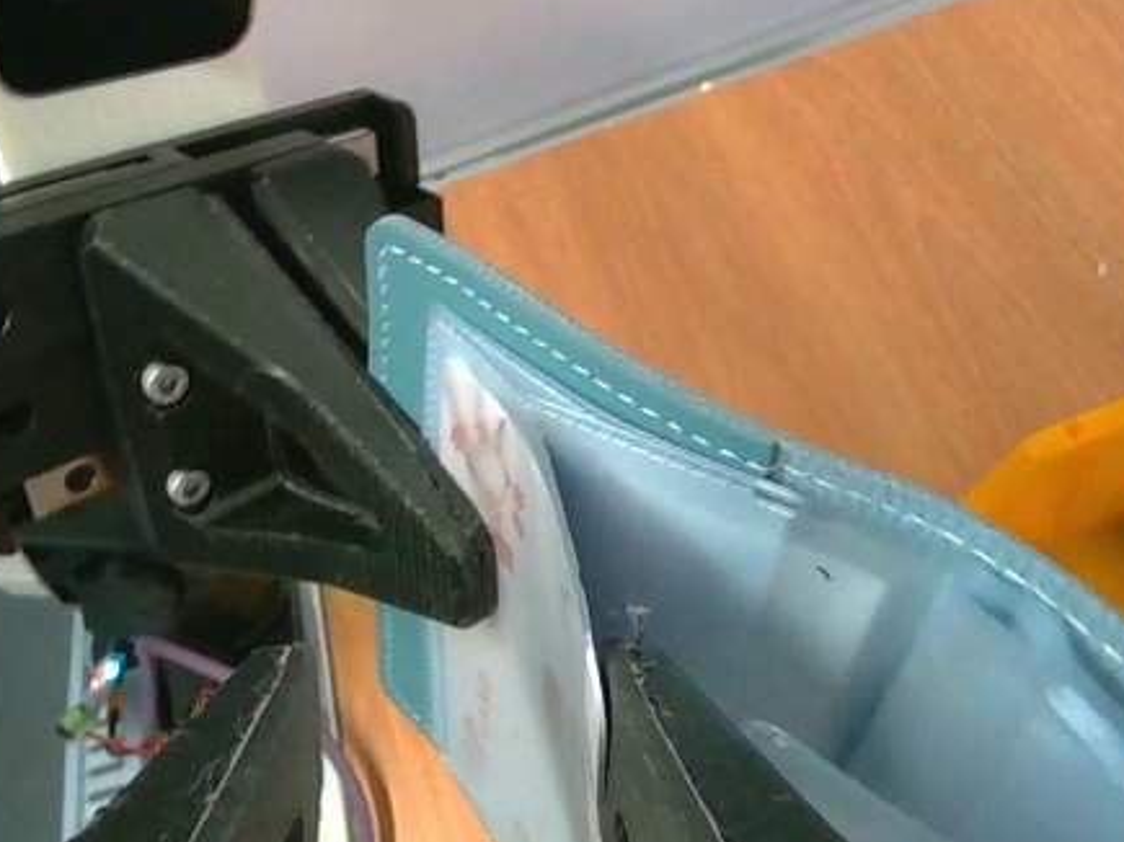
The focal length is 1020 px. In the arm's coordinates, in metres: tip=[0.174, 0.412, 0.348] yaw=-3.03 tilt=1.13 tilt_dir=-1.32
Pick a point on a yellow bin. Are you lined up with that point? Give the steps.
Yellow bin: at (1068, 489)
Where the gripper would land, going straight down: (558, 819)
Gap right in the image ≈ 0.153 m
Gap up in the image ≈ 0.153 m
Image right, in the arm's axes = (cos(yaw), sin(yaw)) = (cos(-3.03), sin(-3.03)) = (-0.994, -0.111)
Image up, in the arm's axes = (-sin(yaw), cos(yaw)) = (0.111, -0.994)
Move = gap right × image right + gap up × image up = 0.153 × (-0.994, -0.111) + 0.153 × (0.111, -0.994) = (-0.135, -0.169) m
Target = tip + move = (0.174, 0.412) + (-0.135, -0.169) = (0.039, 0.243) m
Length of the move = √((-0.135)² + (-0.169)²) = 0.216 m
Lined up (within 0.02 m)? 0.216 ≥ 0.02, so no
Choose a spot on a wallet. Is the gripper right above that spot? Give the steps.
Wallet: at (908, 680)
Where the gripper would land, going straight down: (558, 819)
Gap right in the image ≈ 0.041 m
Gap up in the image ≈ 0.001 m
Image right, in the arm's axes = (cos(yaw), sin(yaw)) = (cos(-3.03), sin(-3.03)) = (-0.994, -0.111)
Image up, in the arm's axes = (-sin(yaw), cos(yaw)) = (0.111, -0.994)
Move = gap right × image right + gap up × image up = 0.041 × (-0.994, -0.111) + 0.001 × (0.111, -0.994) = (-0.041, -0.006) m
Target = tip + move = (0.174, 0.412) + (-0.041, -0.006) = (0.133, 0.406) m
Length of the move = √((-0.041)² + (-0.006)²) = 0.041 m
Lined up (within 0.02 m)? 0.041 ≥ 0.02, so no
